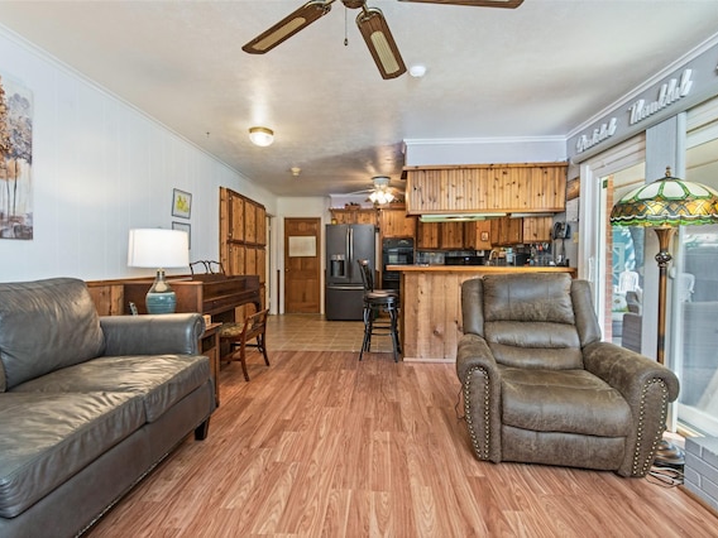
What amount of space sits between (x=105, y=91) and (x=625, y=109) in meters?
4.16

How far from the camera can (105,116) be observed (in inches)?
108

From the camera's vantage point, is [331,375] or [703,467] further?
[331,375]

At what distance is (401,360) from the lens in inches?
151

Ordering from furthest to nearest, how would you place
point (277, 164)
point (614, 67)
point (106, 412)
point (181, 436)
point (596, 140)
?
point (277, 164), point (596, 140), point (614, 67), point (181, 436), point (106, 412)

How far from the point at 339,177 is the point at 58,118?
3711 millimetres

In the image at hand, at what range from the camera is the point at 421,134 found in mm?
3787

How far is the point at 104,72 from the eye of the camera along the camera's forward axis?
2.48 metres

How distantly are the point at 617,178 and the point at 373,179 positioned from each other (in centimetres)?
314

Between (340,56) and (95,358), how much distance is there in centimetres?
238

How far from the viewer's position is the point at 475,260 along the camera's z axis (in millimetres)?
5969

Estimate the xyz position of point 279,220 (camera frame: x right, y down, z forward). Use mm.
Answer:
(-1631, -1011, 7250)

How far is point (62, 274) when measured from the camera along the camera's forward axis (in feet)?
7.91

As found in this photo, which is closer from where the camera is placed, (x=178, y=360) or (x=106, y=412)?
(x=106, y=412)

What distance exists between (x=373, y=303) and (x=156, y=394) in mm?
2450

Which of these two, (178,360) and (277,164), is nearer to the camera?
(178,360)

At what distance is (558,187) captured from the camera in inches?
153

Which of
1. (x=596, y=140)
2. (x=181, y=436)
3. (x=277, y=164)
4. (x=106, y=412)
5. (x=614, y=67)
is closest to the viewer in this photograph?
(x=106, y=412)

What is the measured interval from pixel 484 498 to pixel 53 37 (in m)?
3.46

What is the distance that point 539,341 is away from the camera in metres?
2.26

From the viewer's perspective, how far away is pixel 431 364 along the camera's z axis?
146 inches

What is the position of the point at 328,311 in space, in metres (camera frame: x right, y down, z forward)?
(-0.57, 0.78, 6.44)

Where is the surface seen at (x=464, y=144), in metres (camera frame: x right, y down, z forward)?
(1.22, -1.43, 4.00)
